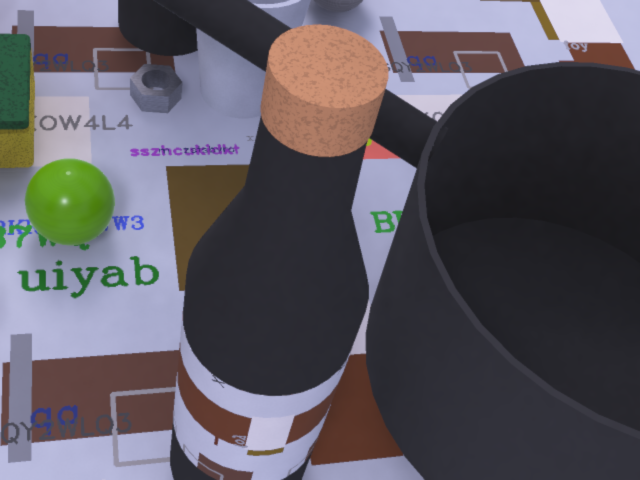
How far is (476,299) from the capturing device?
1.551ft

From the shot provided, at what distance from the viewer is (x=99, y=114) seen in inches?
20.19

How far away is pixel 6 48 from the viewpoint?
48.2 cm

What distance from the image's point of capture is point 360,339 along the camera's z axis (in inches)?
17.74

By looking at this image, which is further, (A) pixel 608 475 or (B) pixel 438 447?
(B) pixel 438 447

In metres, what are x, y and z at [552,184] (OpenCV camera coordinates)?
(0.126, -0.030, 0.492)

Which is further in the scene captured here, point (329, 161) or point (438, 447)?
point (438, 447)

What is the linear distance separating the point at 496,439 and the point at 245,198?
0.16m

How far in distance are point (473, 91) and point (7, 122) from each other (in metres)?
0.23

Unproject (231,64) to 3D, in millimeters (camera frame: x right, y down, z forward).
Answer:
(-48, -95, 492)

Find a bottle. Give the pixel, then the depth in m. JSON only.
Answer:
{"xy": [280, 270], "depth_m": 0.259}

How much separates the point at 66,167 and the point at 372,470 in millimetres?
202

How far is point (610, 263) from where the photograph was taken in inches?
19.84

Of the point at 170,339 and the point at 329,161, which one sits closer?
the point at 329,161

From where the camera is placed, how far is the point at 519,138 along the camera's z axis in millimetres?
459

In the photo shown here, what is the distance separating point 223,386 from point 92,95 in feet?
0.91

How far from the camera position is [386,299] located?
0.41 meters

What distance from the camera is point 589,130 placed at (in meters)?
0.46
